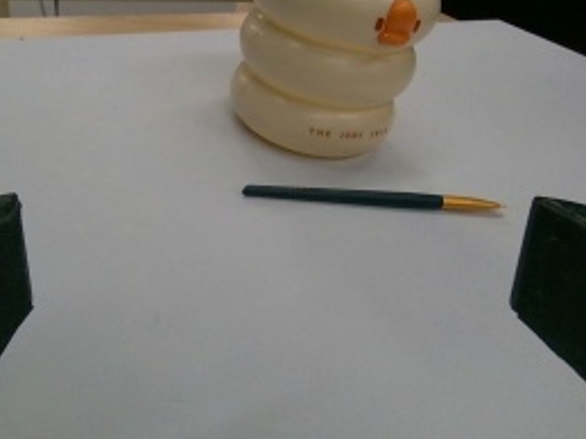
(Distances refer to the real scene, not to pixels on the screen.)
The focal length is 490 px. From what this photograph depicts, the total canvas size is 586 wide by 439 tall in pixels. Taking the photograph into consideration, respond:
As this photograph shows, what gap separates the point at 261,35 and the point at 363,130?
77 mm

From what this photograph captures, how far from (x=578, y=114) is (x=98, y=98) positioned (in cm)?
40.2

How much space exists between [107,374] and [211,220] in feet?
0.289

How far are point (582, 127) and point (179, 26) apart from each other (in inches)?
14.40

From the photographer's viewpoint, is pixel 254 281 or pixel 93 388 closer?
pixel 93 388

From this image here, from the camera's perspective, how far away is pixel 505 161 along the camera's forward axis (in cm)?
35.0

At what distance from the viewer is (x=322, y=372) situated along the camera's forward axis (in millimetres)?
176

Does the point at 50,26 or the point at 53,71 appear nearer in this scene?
the point at 53,71

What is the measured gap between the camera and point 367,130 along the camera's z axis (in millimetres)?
283

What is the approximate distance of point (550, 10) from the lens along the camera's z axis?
3.416ft

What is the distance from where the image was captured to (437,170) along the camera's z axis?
0.315m

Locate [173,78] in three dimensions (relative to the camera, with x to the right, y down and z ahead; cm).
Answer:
(-8.3, -9.8, 32.7)

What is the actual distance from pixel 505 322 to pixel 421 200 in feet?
0.249

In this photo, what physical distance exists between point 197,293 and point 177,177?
7.6 centimetres

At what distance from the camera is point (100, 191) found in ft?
0.708

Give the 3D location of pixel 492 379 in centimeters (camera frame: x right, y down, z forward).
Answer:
(7.3, 5.9, 19.7)

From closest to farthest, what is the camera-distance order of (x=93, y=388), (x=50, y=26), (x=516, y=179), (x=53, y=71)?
(x=93, y=388), (x=53, y=71), (x=516, y=179), (x=50, y=26)

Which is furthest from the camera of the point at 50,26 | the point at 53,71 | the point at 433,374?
the point at 50,26

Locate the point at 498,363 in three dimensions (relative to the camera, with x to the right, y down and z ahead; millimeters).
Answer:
(78, 55, 204)

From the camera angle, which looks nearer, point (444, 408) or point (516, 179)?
point (444, 408)

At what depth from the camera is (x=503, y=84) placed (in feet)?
1.571

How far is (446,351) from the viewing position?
7.89 inches

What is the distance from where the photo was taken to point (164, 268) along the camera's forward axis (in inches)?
7.52
